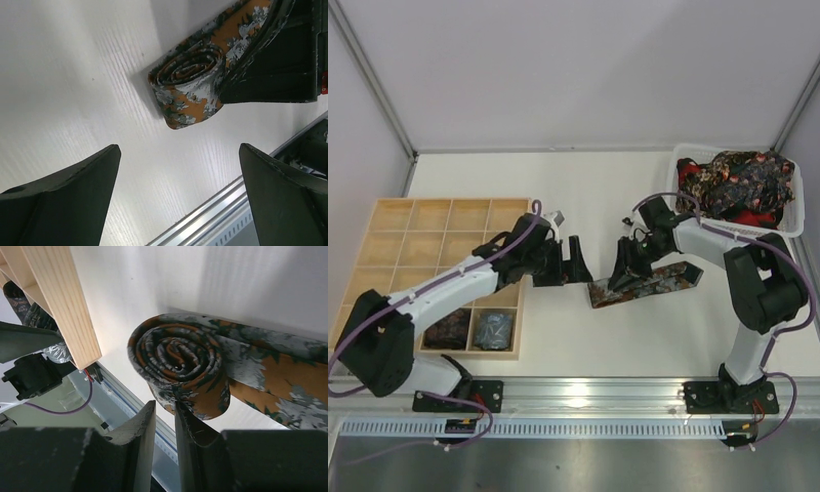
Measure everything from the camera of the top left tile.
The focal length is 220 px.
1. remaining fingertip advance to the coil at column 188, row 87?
0.069 meters
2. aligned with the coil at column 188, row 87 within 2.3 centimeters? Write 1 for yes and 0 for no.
1
